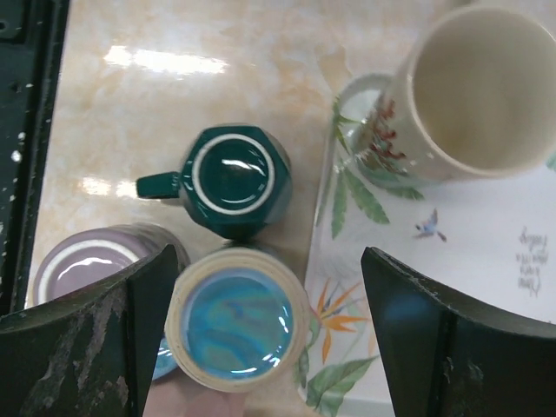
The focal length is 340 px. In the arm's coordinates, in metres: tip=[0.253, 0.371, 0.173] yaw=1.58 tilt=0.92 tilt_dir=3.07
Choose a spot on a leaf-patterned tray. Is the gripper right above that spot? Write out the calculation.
Leaf-patterned tray: at (479, 236)
Going straight down, the gripper lands at: (261, 250)
Gap right in the picture ≈ 0.210 m
Gap up in the picture ≈ 0.005 m
Picture right, in the arm's axes = (cos(yaw), sin(yaw)) = (cos(1.58), sin(1.58)) = (-0.009, 1.000)
Picture up, in the arm's axes = (-sin(yaw), cos(yaw)) = (-1.000, -0.009)
Move = gap right × picture right + gap up × picture up = 0.210 × (-0.009, 1.000) + 0.005 × (-1.000, -0.009) = (-0.007, 0.210) m
New position = tip + move = (0.253, 0.371) + (-0.007, 0.210) = (0.246, 0.581) m
Length of the move = √((-0.007)² + 0.210²) = 0.210 m
Lined up (within 0.02 m)? 0.210 ≥ 0.02, so no
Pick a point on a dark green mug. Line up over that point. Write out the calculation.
Dark green mug: at (232, 184)
Going straight down, the gripper lands at: (261, 250)
Gap right in the picture ≈ -0.018 m
Gap up in the picture ≈ 0.037 m
Picture right, in the arm's axes = (cos(yaw), sin(yaw)) = (cos(1.58), sin(1.58)) = (-0.009, 1.000)
Picture up, in the arm's axes = (-sin(yaw), cos(yaw)) = (-1.000, -0.009)
Move = gap right × picture right + gap up × picture up = -0.018 × (-0.009, 1.000) + 0.037 × (-1.000, -0.009) = (-0.037, -0.018) m
New position = tip + move = (0.253, 0.371) + (-0.037, -0.018) = (0.216, 0.353) m
Length of the move = √((-0.037)² + (-0.018)²) = 0.041 m
Already lined up (within 0.02 m)? 0.041 ≥ 0.02, so no
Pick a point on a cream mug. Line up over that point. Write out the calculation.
Cream mug: at (464, 112)
Going straight down, the gripper lands at: (261, 250)
Gap right in the picture ≈ 0.144 m
Gap up in the picture ≈ 0.095 m
Picture right, in the arm's axes = (cos(yaw), sin(yaw)) = (cos(1.58), sin(1.58)) = (-0.009, 1.000)
Picture up, in the arm's axes = (-sin(yaw), cos(yaw)) = (-1.000, -0.009)
Move = gap right × picture right + gap up × picture up = 0.144 × (-0.009, 1.000) + 0.095 × (-1.000, -0.009) = (-0.096, 0.143) m
New position = tip + move = (0.253, 0.371) + (-0.096, 0.143) = (0.157, 0.514) m
Length of the move = √((-0.096)² + 0.143²) = 0.172 m
Already lined up (within 0.02 m)? 0.172 ≥ 0.02, so no
